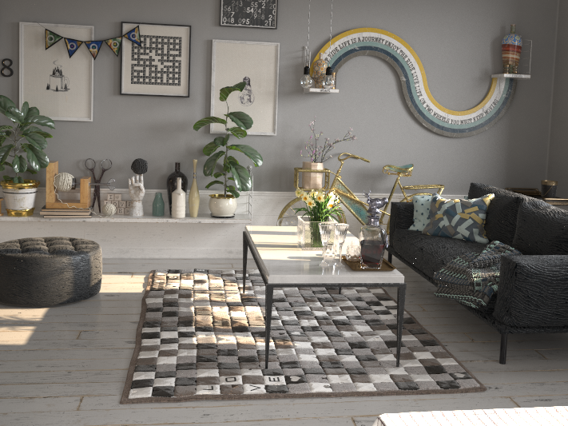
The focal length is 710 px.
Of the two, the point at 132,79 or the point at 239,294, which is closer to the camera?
the point at 239,294

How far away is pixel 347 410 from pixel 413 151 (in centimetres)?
358

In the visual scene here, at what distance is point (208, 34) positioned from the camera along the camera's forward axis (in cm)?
598

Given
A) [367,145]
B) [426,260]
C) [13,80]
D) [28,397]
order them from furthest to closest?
[367,145], [13,80], [426,260], [28,397]

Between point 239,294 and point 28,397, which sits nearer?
point 28,397

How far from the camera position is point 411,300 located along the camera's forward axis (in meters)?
5.09

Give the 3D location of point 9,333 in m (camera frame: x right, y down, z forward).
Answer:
(-1.57, 0.68, 4.14)

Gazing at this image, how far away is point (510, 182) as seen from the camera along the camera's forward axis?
656 cm

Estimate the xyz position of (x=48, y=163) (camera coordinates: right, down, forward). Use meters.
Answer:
(-1.88, -0.40, 5.68)

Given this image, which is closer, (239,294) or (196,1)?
(239,294)

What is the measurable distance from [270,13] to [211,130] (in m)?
1.13

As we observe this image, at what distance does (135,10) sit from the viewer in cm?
586

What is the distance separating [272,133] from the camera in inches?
243

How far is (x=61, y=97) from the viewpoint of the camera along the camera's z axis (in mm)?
5876

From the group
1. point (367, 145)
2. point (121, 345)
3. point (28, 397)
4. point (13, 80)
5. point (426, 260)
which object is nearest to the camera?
point (28, 397)

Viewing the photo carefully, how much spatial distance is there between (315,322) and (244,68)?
2550 mm

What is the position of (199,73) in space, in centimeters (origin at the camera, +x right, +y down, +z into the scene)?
(-73, -119, 602)

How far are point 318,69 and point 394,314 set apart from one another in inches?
92.6

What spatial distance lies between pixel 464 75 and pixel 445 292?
2.73m

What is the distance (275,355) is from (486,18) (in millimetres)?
3974

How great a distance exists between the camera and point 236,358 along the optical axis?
12.5 ft

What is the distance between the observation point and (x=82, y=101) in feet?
19.4

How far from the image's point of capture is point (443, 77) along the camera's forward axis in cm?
632
